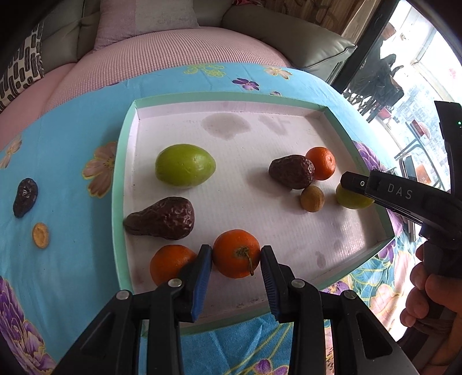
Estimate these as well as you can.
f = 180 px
If the wrist rolled 180 degrees so the camera is upside down, would the green fruit at 183,166 show up to the right or left of the small tan fruit at 311,198?
Answer:
right
In a horizontally flipped copy of this photo, which side of the green fruit at 183,166 would the small tan fruit at 311,198 be on: left or right?
Answer:
left
